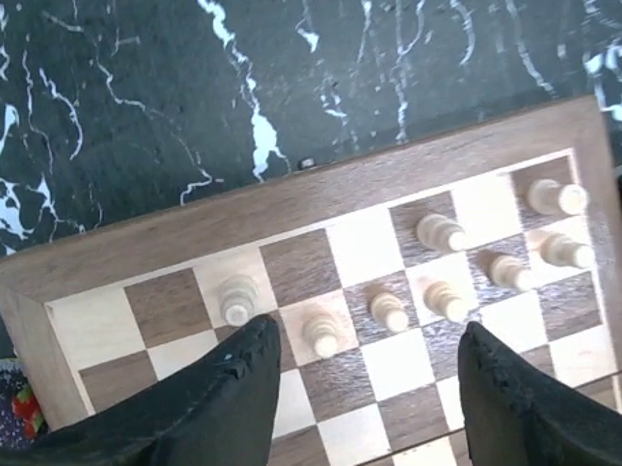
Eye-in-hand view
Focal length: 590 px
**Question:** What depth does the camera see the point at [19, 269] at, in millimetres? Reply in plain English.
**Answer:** The camera's distance to the point at [19, 269] comes out to 262 mm.

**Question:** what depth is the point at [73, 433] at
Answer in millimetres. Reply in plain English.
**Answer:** In camera coordinates, the point at [73, 433] has a depth of 79 mm.

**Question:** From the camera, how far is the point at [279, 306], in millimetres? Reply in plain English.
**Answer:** Judging by eye, the point at [279, 306] is 272 mm from the camera.

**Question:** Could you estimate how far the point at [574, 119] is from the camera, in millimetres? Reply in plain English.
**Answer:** From the lens, the point at [574, 119] is about 273 mm away.

